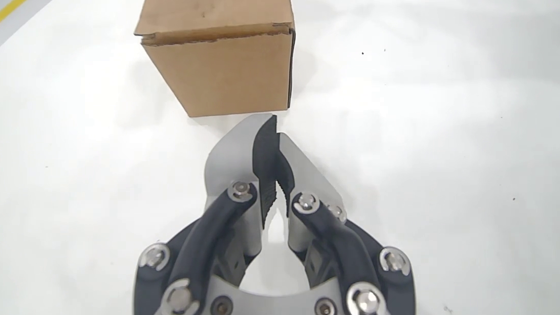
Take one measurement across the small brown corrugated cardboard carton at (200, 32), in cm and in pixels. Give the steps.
Actual size ≈ 7.9 cm
Endpoints: (141, 37), (294, 26)
Apparent size = sqrt((294 - 141)^2 + (37 - 26)^2) = 153 px
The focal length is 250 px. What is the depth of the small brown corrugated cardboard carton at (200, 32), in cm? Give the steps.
Depth = focal length * actual size / apparent size = 250 * 7.9 / 153 = 12.9 cm
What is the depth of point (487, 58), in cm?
21.6
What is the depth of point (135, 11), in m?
0.253
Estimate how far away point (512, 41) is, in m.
0.223
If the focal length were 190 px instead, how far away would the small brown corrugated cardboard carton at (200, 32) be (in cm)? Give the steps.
Depth = focal length * actual size / apparent size = 190 * 7.9 / 153 = 9.8 cm
